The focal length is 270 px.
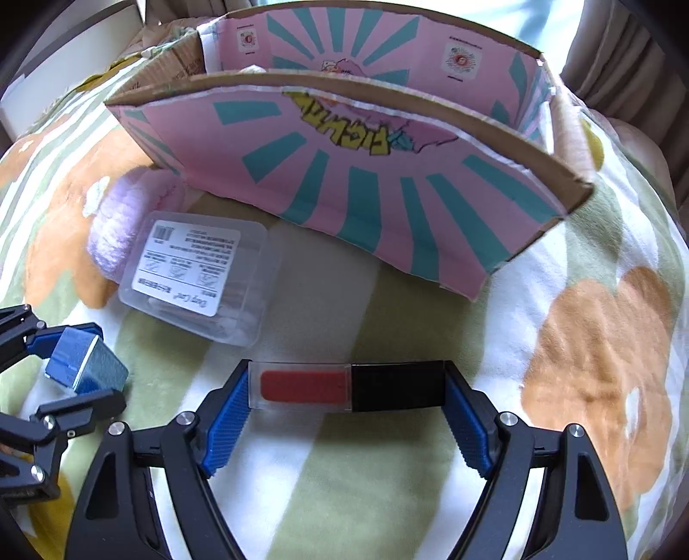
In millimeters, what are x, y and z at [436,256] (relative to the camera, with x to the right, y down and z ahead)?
(46, -19, 125)

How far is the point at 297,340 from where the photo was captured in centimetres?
13.3

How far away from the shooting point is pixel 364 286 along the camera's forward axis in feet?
0.47

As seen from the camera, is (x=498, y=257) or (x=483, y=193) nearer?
(x=483, y=193)

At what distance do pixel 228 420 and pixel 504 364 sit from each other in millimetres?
150

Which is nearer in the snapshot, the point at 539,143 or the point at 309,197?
the point at 539,143

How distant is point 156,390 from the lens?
0.12m

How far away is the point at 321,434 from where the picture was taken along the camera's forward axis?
11.5cm

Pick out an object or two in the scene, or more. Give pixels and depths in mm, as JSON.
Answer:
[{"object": "black cap", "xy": [398, 386], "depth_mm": 102}]

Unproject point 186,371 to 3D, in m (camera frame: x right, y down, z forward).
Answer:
(-0.087, 0.042, 0.122)

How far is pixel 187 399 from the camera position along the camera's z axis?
115 mm

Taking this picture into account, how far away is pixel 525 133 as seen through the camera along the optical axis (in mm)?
113

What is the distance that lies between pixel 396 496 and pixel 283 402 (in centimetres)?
7.6

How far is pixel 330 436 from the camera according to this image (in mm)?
115

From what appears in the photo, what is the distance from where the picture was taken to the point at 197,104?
8.6 cm

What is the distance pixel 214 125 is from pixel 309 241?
8.7cm

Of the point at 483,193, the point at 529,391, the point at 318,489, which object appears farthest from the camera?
the point at 529,391

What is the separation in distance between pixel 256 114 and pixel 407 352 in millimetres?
135
